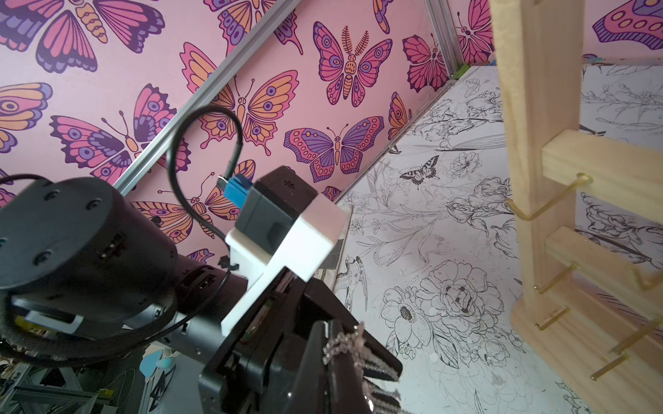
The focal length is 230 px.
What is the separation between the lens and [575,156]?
0.364 ft

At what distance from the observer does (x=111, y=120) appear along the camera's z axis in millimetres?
469

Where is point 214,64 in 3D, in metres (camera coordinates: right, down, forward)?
(-0.234, -0.271, 0.490)

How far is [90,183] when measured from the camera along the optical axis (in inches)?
4.83

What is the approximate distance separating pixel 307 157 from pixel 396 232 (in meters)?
0.316

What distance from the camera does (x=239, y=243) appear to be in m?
0.139

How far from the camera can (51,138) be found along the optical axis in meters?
0.450

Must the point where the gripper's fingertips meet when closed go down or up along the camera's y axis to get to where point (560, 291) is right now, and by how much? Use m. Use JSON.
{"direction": "down", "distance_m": 0.026}

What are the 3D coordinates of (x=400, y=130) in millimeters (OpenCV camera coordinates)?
(235, -214, 733)

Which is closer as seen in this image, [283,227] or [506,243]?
[283,227]

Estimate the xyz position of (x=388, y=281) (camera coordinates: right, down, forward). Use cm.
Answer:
(11.6, 13.4, 43.0)

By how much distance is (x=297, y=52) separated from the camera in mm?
536

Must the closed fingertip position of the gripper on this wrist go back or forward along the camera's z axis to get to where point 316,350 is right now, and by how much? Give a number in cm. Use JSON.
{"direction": "back", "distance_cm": 1.8}

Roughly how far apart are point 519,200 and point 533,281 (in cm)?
11.0

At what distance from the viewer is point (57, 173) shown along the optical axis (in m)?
0.473

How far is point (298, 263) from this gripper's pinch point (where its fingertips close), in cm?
4.0

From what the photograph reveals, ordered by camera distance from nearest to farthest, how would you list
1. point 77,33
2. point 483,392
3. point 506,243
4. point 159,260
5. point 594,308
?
point 159,260
point 594,308
point 483,392
point 506,243
point 77,33

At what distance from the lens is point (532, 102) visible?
105 mm

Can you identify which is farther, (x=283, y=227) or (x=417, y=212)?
(x=417, y=212)

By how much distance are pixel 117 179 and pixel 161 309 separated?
51.4 centimetres

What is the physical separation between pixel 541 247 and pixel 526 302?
115 millimetres

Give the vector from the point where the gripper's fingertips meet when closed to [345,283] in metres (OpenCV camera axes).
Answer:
(0.040, 0.106, 0.392)

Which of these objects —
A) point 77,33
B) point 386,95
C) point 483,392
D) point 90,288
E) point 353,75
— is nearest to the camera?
point 90,288

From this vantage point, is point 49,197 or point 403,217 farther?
point 403,217

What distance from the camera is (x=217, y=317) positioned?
0.154 m

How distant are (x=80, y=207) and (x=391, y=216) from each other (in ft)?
1.555

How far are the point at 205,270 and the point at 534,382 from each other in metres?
0.359
